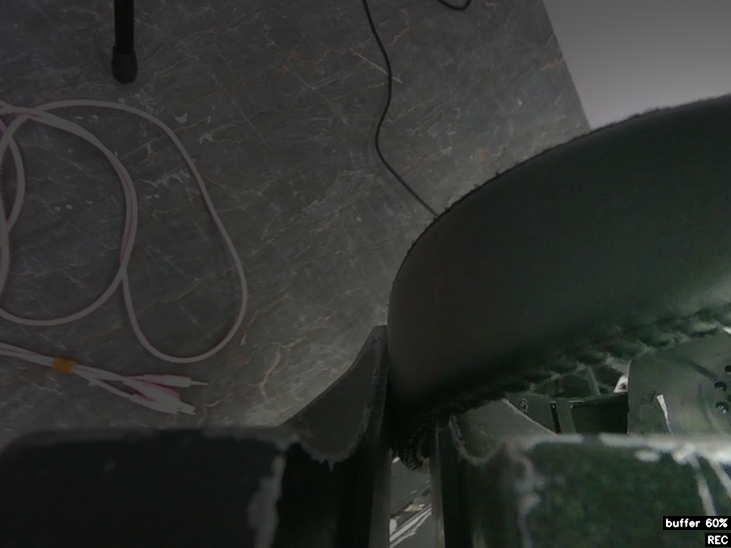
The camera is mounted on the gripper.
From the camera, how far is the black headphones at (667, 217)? 5.8 centimetres
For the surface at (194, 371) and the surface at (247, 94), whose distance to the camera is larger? The surface at (247, 94)
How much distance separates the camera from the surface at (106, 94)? 42.1 centimetres
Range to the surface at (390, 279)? 51.5 centimetres
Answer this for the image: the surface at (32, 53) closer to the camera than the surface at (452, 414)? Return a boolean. False
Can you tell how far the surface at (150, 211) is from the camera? 41.8 centimetres
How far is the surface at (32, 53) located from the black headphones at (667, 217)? 47.8 centimetres
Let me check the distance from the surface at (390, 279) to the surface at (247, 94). 22.5 centimetres
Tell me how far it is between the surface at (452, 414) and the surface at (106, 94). 44.2 centimetres
